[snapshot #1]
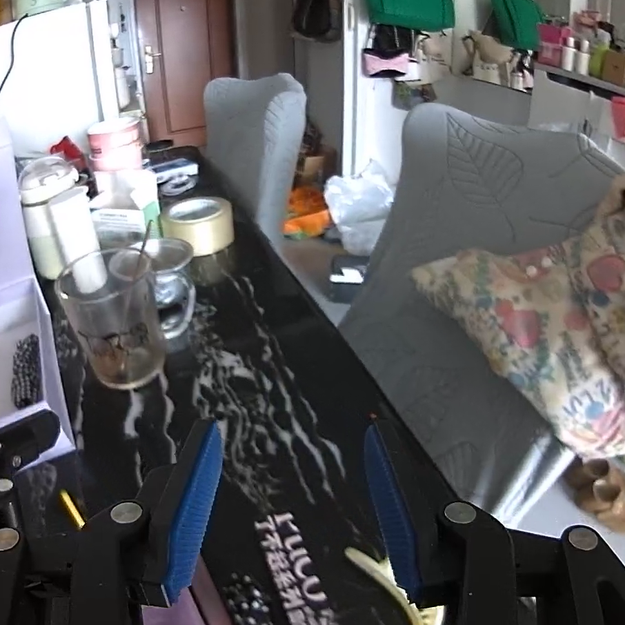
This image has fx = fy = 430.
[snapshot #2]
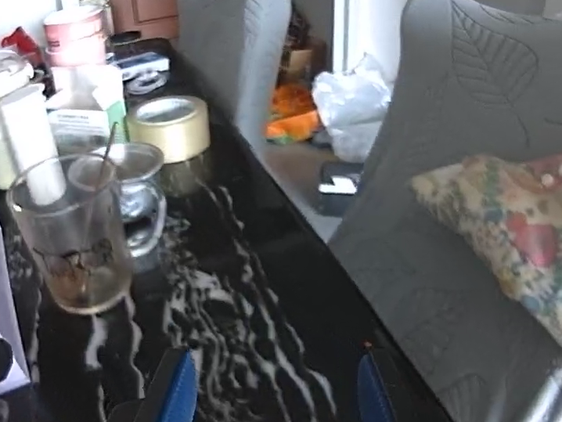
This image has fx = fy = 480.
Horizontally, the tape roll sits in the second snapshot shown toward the left.
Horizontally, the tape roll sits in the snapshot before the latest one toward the left.
